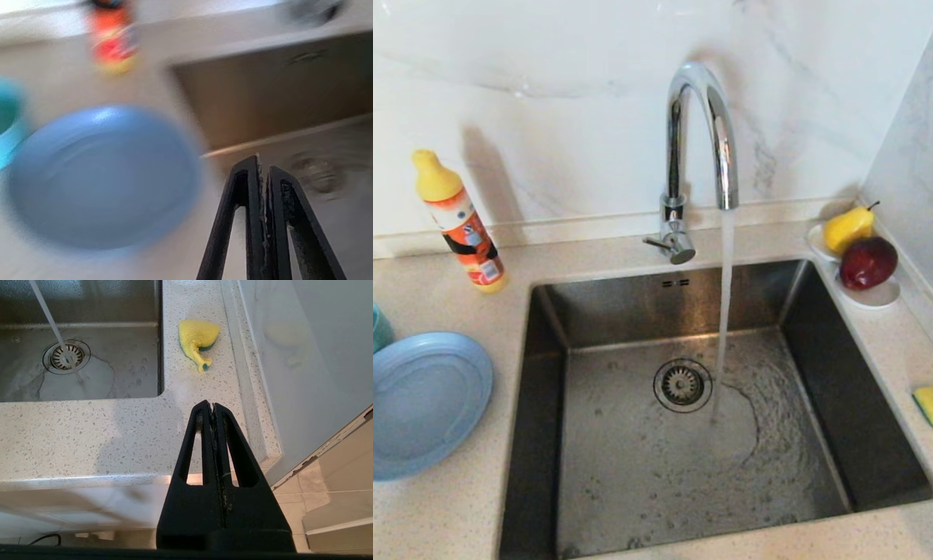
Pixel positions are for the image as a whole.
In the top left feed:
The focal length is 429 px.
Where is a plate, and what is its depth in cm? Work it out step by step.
Position in the image: (103, 177)
Edges: (5, 182), (200, 173)
Size in the image = √((200 − 5)² + (182 − 173)²) = 195 px
Real size ≈ 20.9 cm
Distance = focal length × real size ÷ size in the image = 429 × 20.9 ÷ 195 = 46.0 cm
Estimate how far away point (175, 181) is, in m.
0.484
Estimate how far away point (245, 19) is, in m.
0.723
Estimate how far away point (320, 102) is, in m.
0.835
